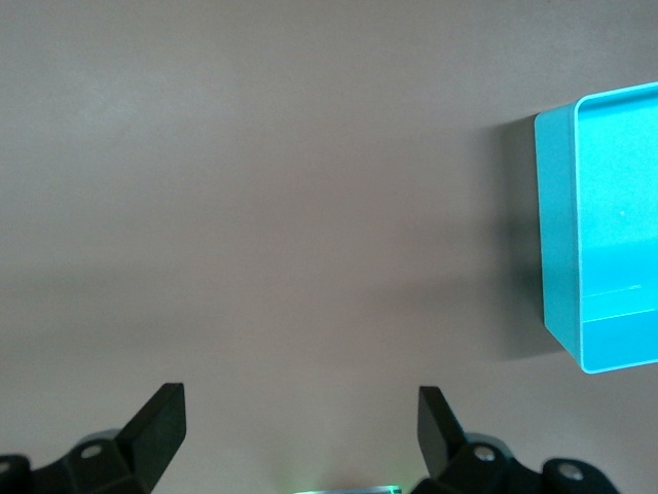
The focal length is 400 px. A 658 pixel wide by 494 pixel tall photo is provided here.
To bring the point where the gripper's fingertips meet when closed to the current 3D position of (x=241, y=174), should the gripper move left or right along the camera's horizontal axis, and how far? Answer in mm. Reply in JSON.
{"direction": "left", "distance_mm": 102}

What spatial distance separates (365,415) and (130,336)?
35.6 centimetres

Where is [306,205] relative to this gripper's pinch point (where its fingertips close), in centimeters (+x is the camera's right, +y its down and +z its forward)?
(-2.1, -11.5, 34.5)

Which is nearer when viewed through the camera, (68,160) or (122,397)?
(68,160)

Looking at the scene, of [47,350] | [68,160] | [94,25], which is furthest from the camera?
[47,350]

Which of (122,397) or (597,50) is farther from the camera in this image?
(122,397)

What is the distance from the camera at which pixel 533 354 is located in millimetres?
573

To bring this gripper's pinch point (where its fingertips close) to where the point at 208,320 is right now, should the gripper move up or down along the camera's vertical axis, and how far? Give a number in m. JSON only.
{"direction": "down", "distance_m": 0.039}

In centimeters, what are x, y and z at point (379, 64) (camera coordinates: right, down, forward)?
(5.7, -21.8, 46.9)

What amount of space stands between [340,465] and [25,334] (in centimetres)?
49.3

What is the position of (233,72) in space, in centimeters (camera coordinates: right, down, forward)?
(-11.5, -20.7, 46.6)

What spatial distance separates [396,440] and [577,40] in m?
0.591

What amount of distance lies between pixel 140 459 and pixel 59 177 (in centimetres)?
49.3

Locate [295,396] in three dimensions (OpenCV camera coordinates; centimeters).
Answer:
(-5.3, 21.6, 58.0)

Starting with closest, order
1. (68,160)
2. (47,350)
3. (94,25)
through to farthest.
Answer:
1. (94,25)
2. (68,160)
3. (47,350)

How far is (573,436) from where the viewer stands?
0.612 meters

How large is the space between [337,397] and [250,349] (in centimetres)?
14.7

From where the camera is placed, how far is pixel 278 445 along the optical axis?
601 mm

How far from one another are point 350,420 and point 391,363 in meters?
0.111

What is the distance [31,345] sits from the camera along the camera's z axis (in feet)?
1.795

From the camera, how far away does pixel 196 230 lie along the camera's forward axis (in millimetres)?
513

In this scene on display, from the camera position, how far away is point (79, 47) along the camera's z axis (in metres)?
0.455

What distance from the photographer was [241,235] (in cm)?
51.6

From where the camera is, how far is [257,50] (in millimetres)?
461

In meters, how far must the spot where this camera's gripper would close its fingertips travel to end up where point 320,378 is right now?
0.429

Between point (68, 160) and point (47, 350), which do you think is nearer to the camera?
point (68, 160)

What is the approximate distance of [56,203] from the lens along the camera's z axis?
499 millimetres
